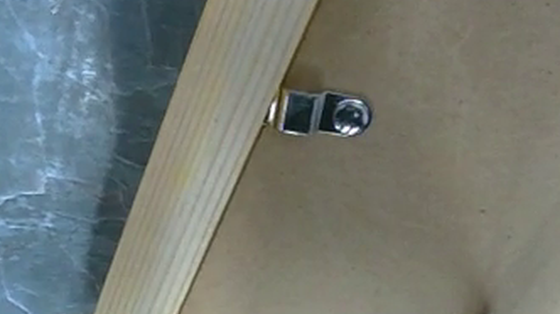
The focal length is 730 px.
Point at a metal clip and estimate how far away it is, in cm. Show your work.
Location: (324, 113)
Opposite edges: (269, 111), (372, 116)
Span in pixels = √((372 − 269)² + (116 − 111)²) = 103 px
True span ≈ 1.9 cm
Depth = focal length × true span ÷ span in pixels = 730 × 1.9 ÷ 103 = 13.5 cm
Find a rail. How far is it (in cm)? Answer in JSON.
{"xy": [216, 159], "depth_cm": 13.8}
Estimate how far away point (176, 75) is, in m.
0.13
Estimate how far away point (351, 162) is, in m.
0.14
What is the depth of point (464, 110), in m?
0.13
